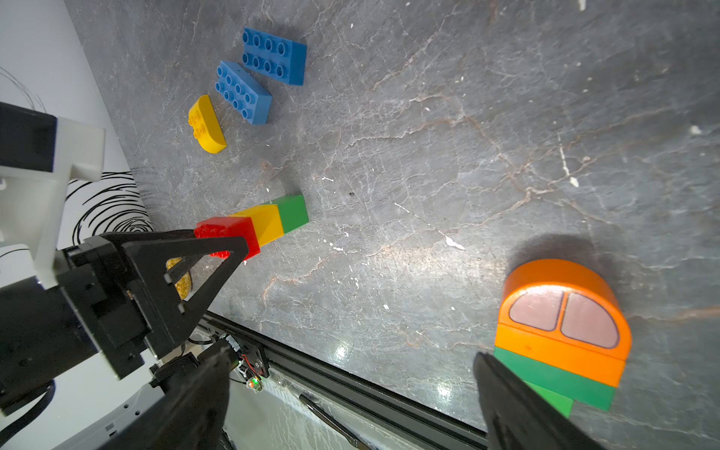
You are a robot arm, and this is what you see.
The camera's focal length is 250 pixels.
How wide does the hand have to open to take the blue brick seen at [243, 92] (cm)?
Something like 3.5 centimetres.
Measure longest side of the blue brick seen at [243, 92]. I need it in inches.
2.8 inches.
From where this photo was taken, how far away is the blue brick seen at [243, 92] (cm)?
26.4 centimetres.
